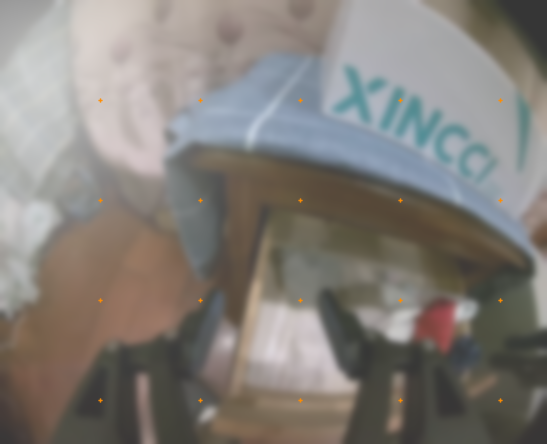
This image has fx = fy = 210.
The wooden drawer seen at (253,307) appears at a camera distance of 20.9 centimetres.
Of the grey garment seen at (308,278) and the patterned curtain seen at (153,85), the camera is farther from the patterned curtain.
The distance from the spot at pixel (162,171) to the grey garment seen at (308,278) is 39.8 centimetres.
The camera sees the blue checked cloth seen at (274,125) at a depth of 10.0 centimetres.
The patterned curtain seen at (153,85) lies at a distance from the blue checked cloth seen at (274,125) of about 45.3 centimetres.
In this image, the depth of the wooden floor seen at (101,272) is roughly 50.0 centimetres.
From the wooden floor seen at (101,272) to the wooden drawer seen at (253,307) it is 59.4 centimetres.
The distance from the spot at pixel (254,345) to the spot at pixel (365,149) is 25.1 centimetres.
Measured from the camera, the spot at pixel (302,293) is 27.1 centimetres away.
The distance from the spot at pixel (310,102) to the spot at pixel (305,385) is 31.7 centimetres.
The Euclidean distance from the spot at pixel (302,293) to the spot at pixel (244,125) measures 22.7 centimetres.
